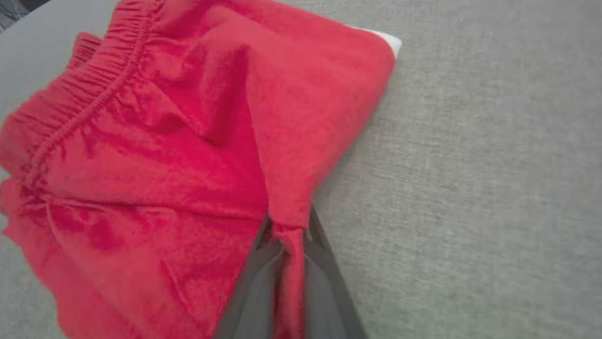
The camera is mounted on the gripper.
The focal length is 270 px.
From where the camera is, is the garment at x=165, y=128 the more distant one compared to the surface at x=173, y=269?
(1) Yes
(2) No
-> 1
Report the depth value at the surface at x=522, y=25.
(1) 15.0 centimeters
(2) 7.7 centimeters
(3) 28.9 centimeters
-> 1
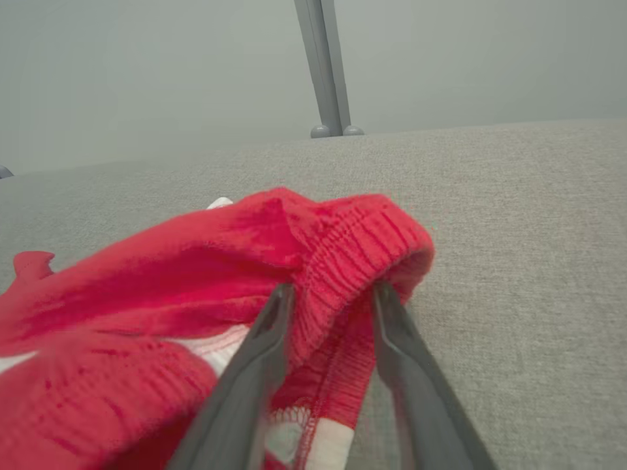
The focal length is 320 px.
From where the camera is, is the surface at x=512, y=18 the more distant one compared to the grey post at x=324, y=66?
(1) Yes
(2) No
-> 2
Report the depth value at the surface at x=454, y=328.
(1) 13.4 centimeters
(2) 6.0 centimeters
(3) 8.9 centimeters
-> 1
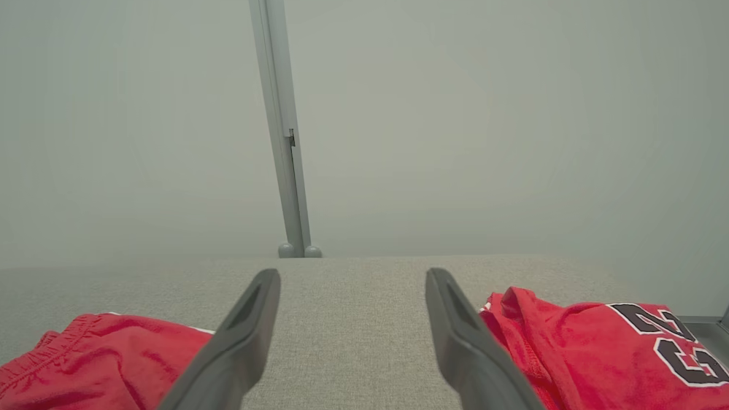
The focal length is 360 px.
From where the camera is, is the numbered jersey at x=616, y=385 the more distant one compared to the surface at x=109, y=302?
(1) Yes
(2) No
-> 2
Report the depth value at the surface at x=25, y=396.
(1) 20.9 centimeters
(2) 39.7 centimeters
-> 1
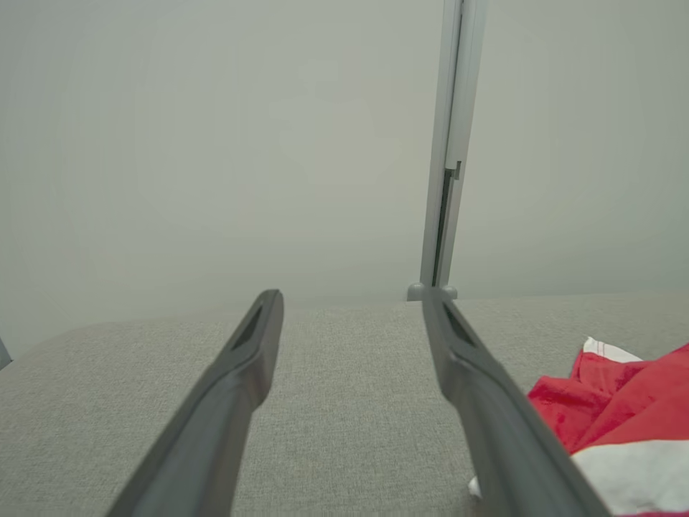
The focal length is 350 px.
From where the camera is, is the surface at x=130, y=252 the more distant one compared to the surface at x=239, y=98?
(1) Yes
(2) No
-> 1
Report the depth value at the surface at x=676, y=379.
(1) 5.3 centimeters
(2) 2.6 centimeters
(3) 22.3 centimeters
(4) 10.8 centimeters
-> 3
